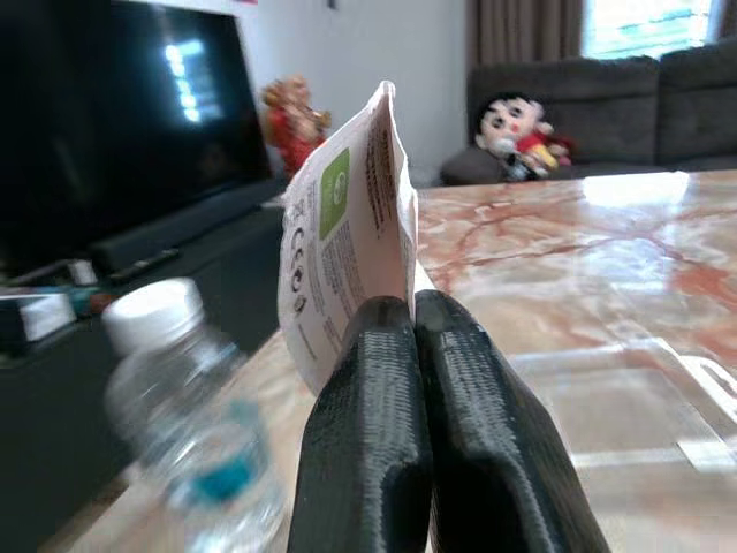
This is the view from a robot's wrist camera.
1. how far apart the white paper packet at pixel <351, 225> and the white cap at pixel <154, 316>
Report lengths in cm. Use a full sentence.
A straight line from the white paper packet at pixel <351, 225> to the white cap at pixel <154, 316> would be 9.9 cm long.
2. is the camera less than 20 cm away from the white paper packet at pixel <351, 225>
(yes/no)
Yes.
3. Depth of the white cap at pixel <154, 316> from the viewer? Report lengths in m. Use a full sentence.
The z-distance from the camera to the white cap at pixel <154, 316> is 0.185 m.
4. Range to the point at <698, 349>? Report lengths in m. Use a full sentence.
The z-distance from the camera to the point at <698, 349> is 0.333 m.
